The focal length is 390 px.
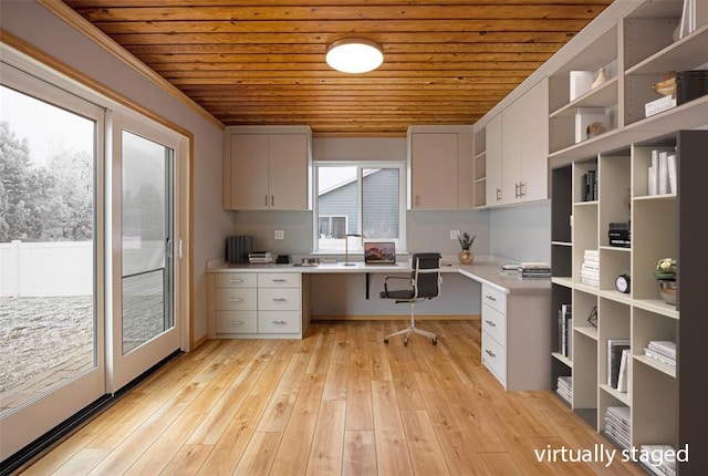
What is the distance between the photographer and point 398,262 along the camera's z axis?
190 inches

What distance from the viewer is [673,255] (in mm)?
1881

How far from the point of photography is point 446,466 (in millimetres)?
1893

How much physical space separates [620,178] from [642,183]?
0.31m

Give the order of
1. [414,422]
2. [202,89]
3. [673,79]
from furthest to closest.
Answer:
[202,89], [414,422], [673,79]

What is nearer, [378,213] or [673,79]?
[673,79]

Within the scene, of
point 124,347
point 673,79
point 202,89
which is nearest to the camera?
point 673,79

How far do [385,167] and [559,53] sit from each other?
8.53ft

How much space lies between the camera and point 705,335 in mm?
1597

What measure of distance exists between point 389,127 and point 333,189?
3.46 feet

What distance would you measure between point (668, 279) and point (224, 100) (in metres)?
3.58

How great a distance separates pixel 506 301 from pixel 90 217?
9.28 feet

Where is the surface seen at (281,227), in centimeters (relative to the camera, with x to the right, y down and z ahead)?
(-92, -13, 494)

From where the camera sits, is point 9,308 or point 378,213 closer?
point 9,308

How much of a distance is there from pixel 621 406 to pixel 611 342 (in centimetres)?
39

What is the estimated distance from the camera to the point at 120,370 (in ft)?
8.80

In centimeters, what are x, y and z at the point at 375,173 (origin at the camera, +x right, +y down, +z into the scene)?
(28, -84, 506)

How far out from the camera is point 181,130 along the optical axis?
3.46 meters

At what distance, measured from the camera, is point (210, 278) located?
4051mm

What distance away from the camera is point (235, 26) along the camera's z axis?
2.36 meters

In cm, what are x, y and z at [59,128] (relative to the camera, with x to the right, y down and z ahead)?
(-168, -62, 222)

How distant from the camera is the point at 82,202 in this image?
2408 millimetres
